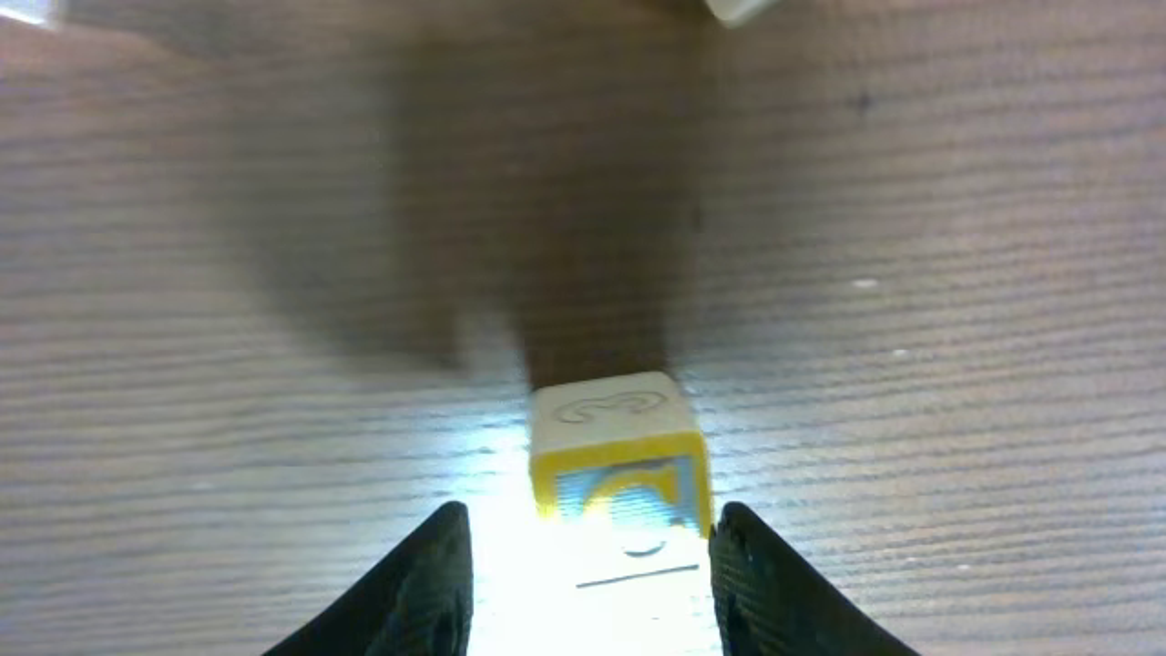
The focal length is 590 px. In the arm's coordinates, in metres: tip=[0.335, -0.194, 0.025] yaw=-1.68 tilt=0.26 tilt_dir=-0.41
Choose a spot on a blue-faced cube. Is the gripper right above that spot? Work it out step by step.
Blue-faced cube: at (616, 440)
Spot straight below the gripper: (581, 538)
Gap right in the picture ≈ 0.005 m
Gap up in the picture ≈ 0.016 m
Picture right, in the arm's axes = (cos(yaw), sin(yaw)) = (cos(-1.68), sin(-1.68)) = (-0.109, -0.994)
Picture up, in the arm's axes = (-sin(yaw), cos(yaw)) = (0.994, -0.109)
Move = gap right * picture right + gap up * picture up = 0.005 * (-0.109, -0.994) + 0.016 * (0.994, -0.109) = (0.015, -0.007) m
Target = tip + move = (0.335, -0.194) + (0.015, -0.007) = (0.350, -0.201) m
Length of the move = sqrt(0.015^2 + (-0.007)^2) = 0.017 m
Lined up (within 0.02 m)? 0.017 < 0.02, so yes
